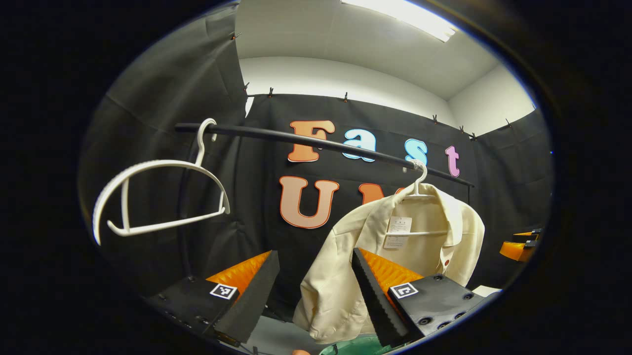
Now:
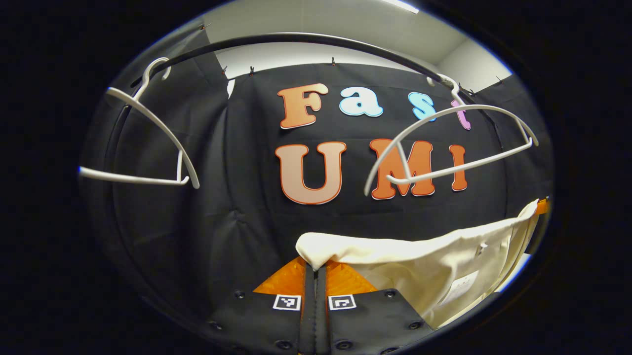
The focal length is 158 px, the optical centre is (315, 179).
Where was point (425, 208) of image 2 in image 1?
hidden
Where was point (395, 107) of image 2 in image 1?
[390, 153]
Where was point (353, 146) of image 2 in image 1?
[344, 187]
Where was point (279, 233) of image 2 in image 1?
[270, 245]
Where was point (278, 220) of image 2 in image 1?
[270, 234]
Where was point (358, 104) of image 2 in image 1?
[358, 148]
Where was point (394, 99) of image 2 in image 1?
[391, 146]
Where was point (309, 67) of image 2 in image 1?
[323, 100]
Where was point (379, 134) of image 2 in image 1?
[370, 178]
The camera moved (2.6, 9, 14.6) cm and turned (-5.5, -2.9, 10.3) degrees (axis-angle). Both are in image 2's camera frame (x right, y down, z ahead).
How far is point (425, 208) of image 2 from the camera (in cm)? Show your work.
In image 1: hidden, so can't triangulate
Estimated depth ≈ 63.2 cm
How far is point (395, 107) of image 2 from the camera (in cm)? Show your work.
In image 1: (390, 153)
Lens distortion: too large to triangulate
Estimated depth ≈ 67.4 cm
